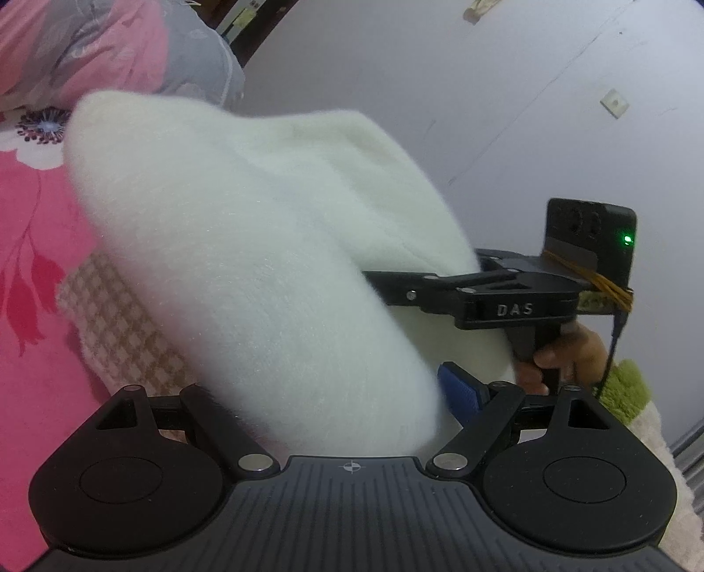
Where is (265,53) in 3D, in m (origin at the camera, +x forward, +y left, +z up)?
(1.285, 0.432, 1.164)

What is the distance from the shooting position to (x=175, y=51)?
40.4 centimetres

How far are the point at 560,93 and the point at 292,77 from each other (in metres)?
1.103

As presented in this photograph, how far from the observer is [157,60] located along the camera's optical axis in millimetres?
382

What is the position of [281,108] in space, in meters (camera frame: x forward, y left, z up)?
(1.289, 0.316, 0.802)

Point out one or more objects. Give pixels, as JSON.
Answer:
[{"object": "thick white fluffy garment", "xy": [264, 264]}, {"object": "pink flowered bedsheet", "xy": [34, 264]}, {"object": "beige checkered garment", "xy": [122, 326]}]

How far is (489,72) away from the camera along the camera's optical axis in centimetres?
88.9

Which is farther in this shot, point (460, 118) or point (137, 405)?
point (460, 118)

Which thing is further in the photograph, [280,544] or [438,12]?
[438,12]

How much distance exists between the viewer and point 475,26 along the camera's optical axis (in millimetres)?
864

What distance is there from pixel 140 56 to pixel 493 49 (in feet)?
3.587

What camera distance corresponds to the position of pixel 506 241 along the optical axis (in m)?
0.983

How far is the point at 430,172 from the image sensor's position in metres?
1.060

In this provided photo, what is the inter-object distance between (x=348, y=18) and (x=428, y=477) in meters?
1.575

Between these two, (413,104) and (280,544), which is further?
(413,104)

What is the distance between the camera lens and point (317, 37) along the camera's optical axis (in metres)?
1.154

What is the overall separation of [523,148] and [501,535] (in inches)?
44.34

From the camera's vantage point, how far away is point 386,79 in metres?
1.062
